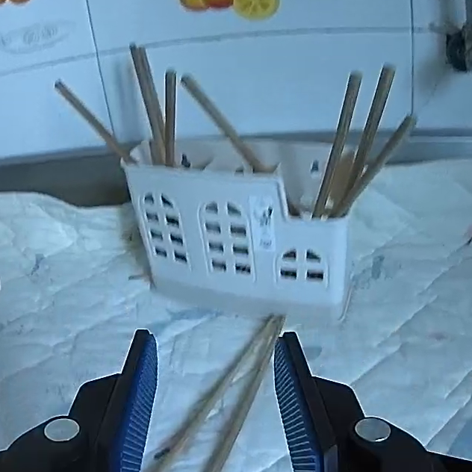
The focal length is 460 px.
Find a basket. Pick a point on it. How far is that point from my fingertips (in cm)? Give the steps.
Where the fingertips would meet: pixel (215, 355), depth ≈ 12.9 cm
Basket: pixel (222, 242), depth ≈ 38.0 cm
Ahead = object depth - fingertip depth = 38.0 - 12.9 = 25.1 cm
Right of the fingertips ≈ 0.8 cm
Down from the fingertips ≈ -2.5 cm
Distance = √(ahead² + right² + down²) = √(25.1² + 0.8² + (-2.5)²) = 25.2 cm
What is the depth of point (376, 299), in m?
0.404
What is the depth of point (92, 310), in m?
0.444
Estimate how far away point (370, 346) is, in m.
0.357
